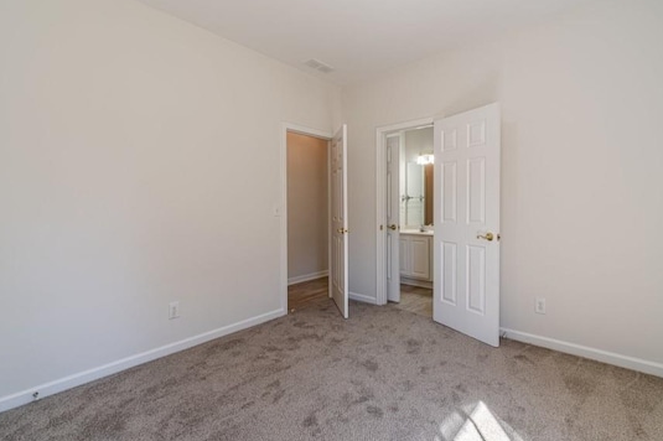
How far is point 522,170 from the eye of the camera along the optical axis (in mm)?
2844

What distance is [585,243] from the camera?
2541mm

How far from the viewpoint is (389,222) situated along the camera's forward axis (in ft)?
13.8

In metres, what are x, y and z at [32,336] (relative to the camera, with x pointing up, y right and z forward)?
(-0.73, -1.89, 2.22)

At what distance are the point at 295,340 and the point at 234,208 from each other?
137 centimetres

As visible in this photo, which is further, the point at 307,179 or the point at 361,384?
the point at 307,179

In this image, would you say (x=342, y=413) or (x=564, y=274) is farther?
(x=564, y=274)

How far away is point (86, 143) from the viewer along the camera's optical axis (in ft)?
7.78

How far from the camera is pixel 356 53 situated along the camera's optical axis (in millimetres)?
3365

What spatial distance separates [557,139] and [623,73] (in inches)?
23.5

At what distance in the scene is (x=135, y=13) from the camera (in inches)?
102

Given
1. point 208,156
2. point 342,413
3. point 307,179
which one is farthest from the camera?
point 307,179

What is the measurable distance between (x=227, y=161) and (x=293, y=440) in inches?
93.3

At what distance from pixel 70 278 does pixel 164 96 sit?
4.99 feet

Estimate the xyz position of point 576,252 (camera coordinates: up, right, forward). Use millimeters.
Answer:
(-254, 1993, 2585)

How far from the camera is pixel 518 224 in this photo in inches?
114

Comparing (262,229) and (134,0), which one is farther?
(262,229)

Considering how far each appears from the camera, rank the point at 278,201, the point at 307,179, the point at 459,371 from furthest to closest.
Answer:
the point at 307,179 → the point at 278,201 → the point at 459,371

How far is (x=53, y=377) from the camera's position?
2295 mm

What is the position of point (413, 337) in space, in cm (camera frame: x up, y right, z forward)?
(-108, 77, 304)

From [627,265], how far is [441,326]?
1.61 meters

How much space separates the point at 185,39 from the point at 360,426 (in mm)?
3205

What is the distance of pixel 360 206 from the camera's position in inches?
163
